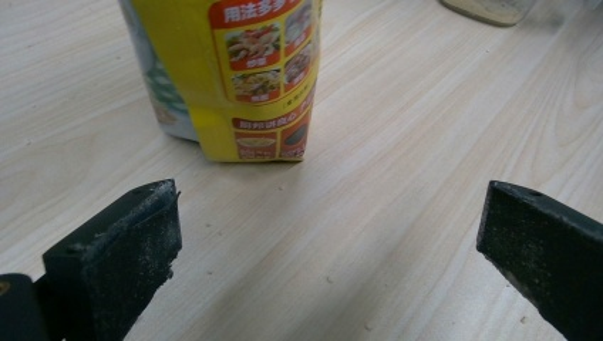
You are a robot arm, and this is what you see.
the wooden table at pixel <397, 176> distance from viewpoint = 0.16 m.
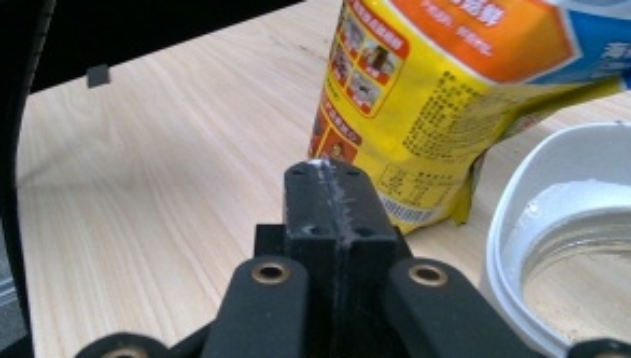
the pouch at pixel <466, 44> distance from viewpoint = 0.15 m.
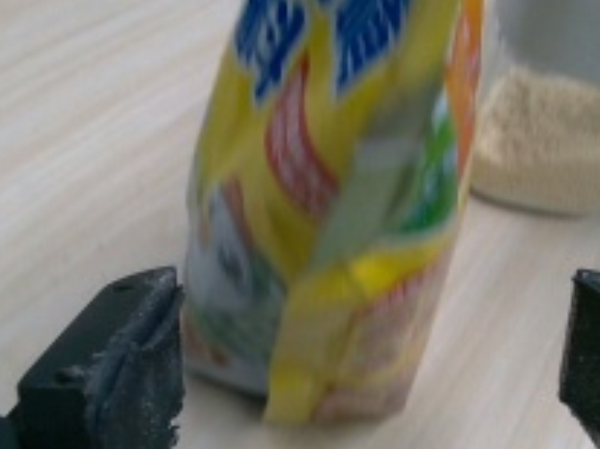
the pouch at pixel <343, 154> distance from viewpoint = 0.12 m.
